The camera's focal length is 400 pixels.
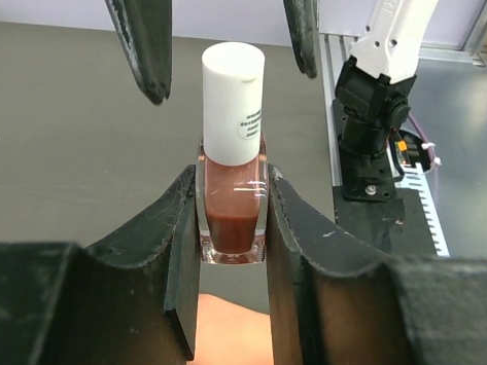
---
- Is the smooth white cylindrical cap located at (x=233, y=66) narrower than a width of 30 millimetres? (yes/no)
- Yes
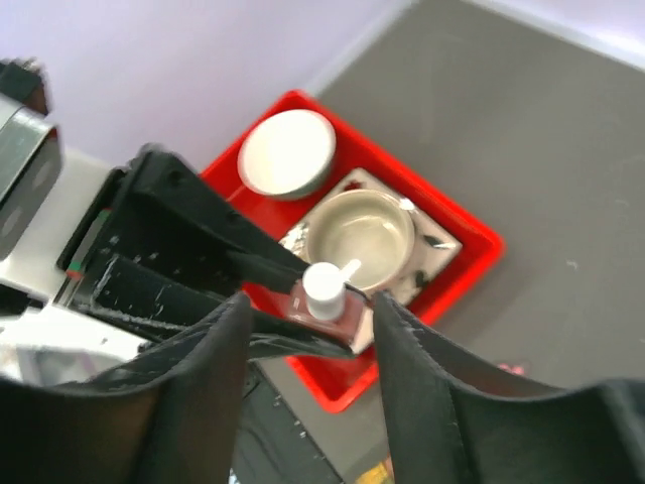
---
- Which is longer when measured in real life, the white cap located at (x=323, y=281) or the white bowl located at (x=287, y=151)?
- The white bowl
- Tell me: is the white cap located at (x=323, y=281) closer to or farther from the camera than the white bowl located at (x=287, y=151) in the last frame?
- Closer
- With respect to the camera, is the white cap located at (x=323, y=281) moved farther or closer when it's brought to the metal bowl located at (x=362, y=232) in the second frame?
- Farther
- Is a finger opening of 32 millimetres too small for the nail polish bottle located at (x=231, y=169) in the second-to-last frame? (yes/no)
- No
